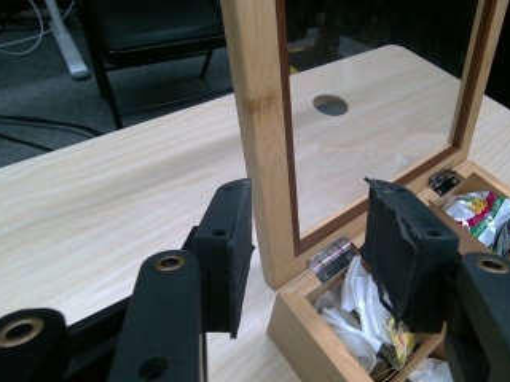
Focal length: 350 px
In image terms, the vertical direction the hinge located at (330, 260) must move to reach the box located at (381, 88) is up.
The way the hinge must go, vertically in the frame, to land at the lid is up.
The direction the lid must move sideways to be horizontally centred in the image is left.
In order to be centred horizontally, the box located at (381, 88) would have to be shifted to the left.
